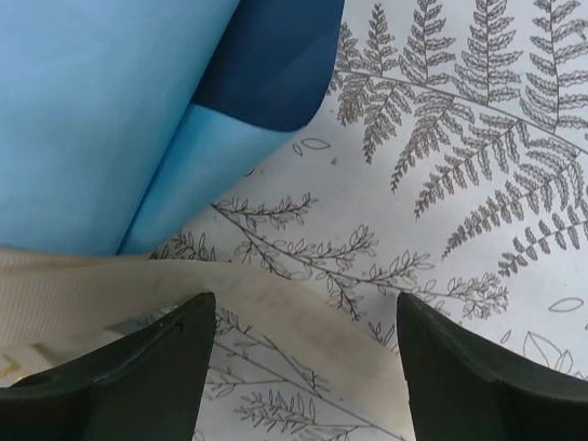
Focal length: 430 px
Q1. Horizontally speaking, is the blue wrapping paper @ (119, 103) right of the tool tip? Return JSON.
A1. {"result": false}

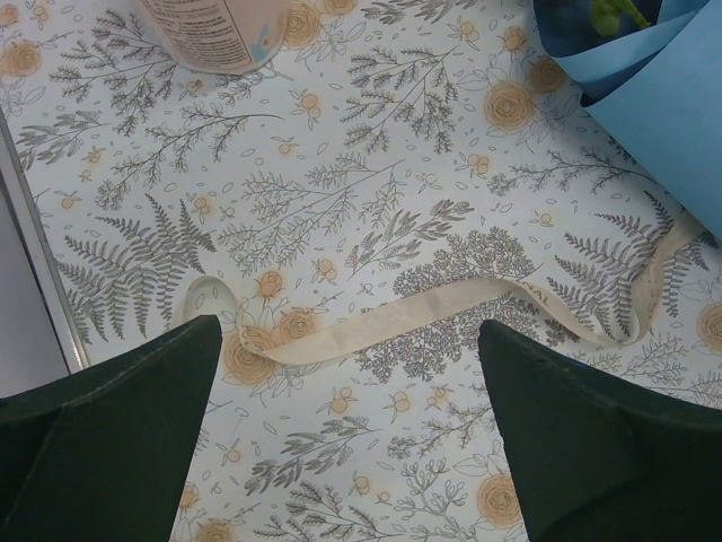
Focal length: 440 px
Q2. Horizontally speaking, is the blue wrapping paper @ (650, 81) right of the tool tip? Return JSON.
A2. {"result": true}

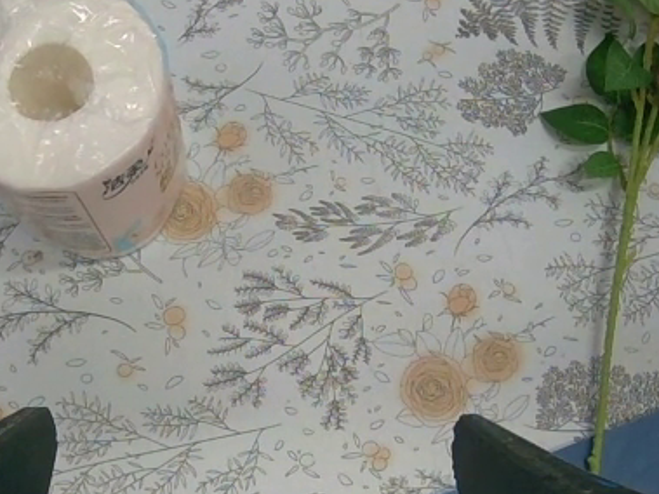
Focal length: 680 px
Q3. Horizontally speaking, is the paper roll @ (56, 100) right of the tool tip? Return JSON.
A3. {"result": false}

